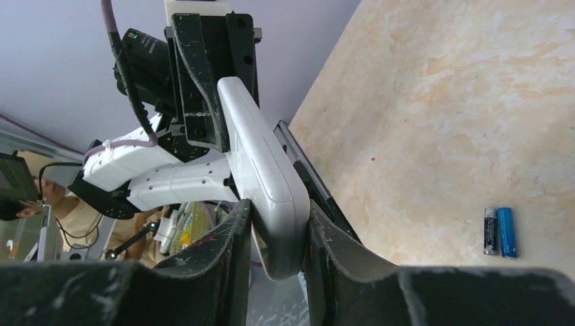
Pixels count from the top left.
Prompt: is the spot at 279,188 closer than 6 centimeters to the camera
Response: no

Prompt: For this photo, is the spot at 348,51 or the spot at 402,75 closer to the camera? Tell me briefly.
Response: The spot at 402,75, by the look of it.

Prompt: In terms of distance to the camera, which is greater: the spot at 309,33 or the spot at 94,49? Tell me briefly.
Response: The spot at 309,33 is further away.

Prompt: The spot at 268,154 — depth? Tell me briefly.
Response: 13.2 centimeters, roughly.

Prompt: Measure how far the spot at 348,51 and the spot at 279,188 are from each other. Tell me briefly.
Response: Best guess: 56.4 centimeters.

Prompt: Along the viewing direction, how far away is the spot at 258,128? Tell me briefly.
Response: Somewhere near 14.8 centimeters.

Prompt: Estimate the true distance between the spot at 94,49 and the spot at 402,75. Tell me briefly.
Response: They're about 60.6 centimeters apart.

Prompt: Not the pixel distance, the real one: how far is the spot at 309,33 from the spot at 268,154? Tell me briefly.
Response: Around 64.4 centimeters, point to point.

